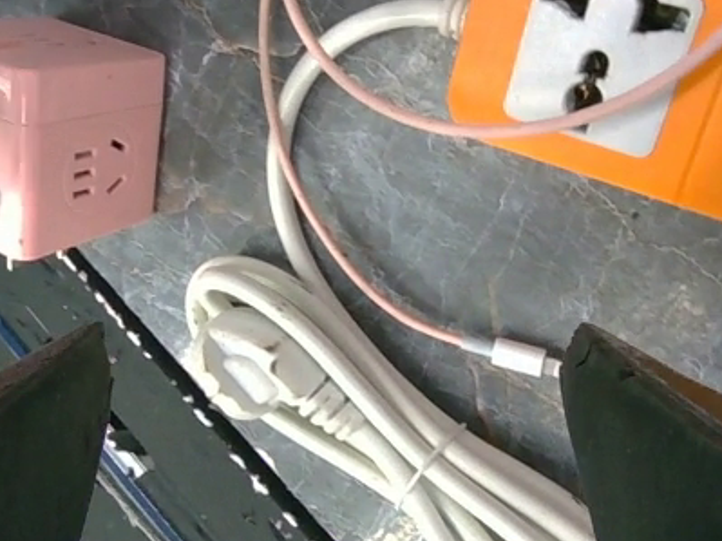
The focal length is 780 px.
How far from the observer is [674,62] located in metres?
0.157

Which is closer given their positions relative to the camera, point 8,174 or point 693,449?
point 693,449

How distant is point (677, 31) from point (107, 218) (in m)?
0.179

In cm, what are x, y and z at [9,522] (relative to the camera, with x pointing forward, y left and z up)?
(10.2, 4.6, -3.3)

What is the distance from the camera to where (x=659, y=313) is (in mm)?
205

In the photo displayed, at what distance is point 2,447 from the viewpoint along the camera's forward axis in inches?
3.95

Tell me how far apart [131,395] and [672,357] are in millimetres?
207

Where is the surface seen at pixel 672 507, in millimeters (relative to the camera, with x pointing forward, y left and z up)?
(101, -40, -30)

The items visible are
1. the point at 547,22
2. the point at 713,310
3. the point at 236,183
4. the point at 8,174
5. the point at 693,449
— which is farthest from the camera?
the point at 236,183

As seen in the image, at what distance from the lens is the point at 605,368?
12.6 centimetres

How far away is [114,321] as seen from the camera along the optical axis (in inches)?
12.09

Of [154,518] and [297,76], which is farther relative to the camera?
[154,518]

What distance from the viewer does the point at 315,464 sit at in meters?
0.278

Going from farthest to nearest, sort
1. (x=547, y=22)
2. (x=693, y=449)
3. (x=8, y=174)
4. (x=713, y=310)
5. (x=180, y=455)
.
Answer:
1. (x=180, y=455)
2. (x=8, y=174)
3. (x=713, y=310)
4. (x=547, y=22)
5. (x=693, y=449)

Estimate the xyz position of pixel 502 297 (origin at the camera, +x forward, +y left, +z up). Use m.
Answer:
(0.224, -0.040, -0.008)

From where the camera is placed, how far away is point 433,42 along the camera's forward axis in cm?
21.1

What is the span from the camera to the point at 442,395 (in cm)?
24.4

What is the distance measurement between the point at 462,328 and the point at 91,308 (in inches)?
6.28

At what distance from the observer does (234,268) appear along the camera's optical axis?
0.248 metres

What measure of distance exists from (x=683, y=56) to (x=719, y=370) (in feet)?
0.290

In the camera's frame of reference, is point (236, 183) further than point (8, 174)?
Yes

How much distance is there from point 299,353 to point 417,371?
0.039 m

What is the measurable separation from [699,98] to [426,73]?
0.079 meters
